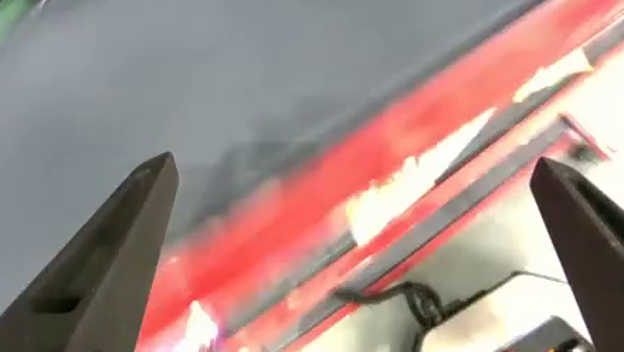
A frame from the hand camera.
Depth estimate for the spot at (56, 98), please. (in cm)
22.5 cm
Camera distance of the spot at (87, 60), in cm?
23.1 cm
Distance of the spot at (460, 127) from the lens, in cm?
23.9 cm
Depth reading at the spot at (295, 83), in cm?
22.0 cm
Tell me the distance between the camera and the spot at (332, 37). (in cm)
22.8 cm
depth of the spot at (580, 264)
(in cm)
10.2 cm
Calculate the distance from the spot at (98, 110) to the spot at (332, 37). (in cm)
11.6 cm
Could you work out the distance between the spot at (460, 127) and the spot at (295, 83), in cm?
8.8 cm
